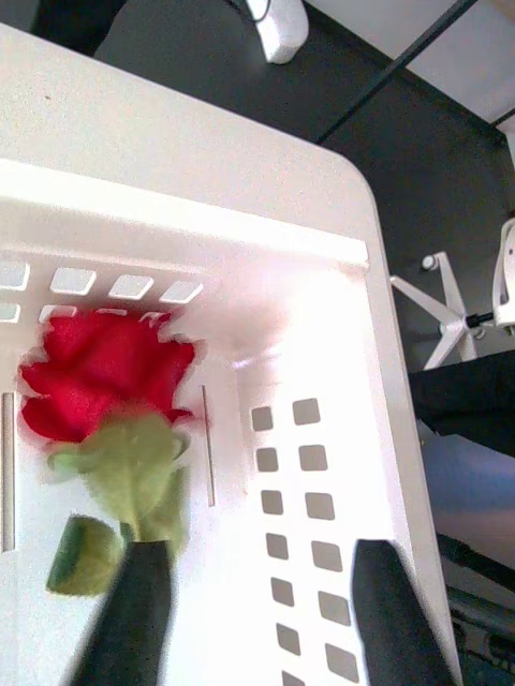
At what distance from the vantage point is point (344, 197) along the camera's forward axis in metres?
0.413

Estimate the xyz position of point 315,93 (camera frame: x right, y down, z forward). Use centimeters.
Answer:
(26.1, -102.7, 170.9)

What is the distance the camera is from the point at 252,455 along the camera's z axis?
268 mm

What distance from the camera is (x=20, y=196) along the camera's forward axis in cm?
12.9

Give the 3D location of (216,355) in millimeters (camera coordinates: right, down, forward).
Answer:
(-24, 7, 279)

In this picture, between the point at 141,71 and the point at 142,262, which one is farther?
the point at 141,71

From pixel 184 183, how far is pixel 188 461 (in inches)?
7.76

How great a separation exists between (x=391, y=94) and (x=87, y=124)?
2.208 m

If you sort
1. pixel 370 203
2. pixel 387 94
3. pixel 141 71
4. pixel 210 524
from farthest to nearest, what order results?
pixel 387 94
pixel 141 71
pixel 370 203
pixel 210 524

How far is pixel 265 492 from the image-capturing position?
0.844 ft

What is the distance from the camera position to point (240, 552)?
0.257m

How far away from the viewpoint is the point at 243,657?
0.243m

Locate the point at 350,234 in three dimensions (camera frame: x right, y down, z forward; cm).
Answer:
(9.4, -10.6, 40.4)

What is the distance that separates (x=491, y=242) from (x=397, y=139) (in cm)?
79.5

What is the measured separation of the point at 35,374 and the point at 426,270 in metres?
1.895

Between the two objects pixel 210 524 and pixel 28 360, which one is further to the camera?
pixel 210 524

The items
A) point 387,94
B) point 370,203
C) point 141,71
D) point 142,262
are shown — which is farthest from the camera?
point 387,94

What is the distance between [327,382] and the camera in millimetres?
220

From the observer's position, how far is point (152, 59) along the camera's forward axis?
1.310m

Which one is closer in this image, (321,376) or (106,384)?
(106,384)

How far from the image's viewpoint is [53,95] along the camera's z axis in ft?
0.877

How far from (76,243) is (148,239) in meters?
0.026

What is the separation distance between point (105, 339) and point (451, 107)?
2842 millimetres
